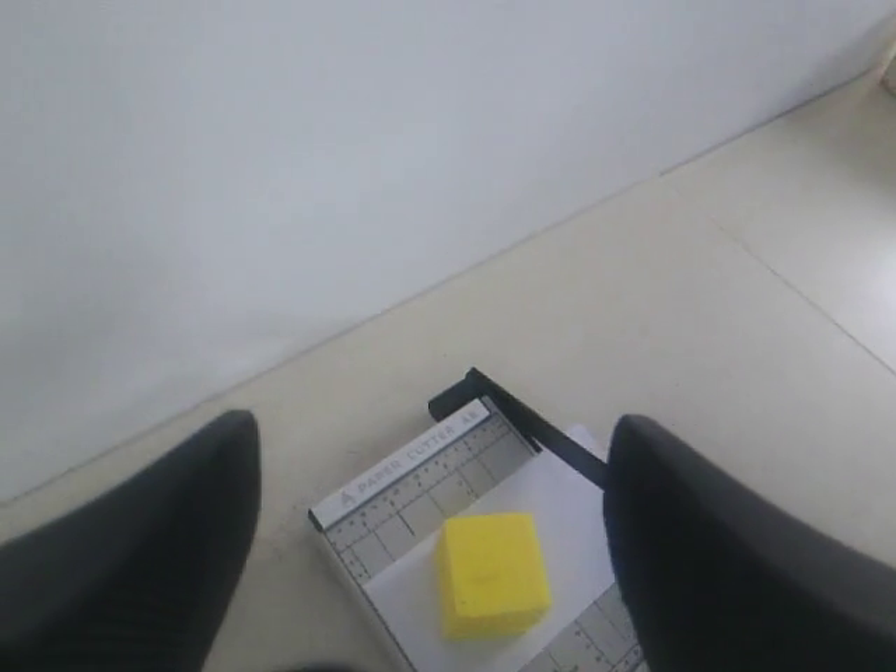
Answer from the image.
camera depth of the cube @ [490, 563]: 44.3cm
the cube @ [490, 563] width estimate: 7.0cm
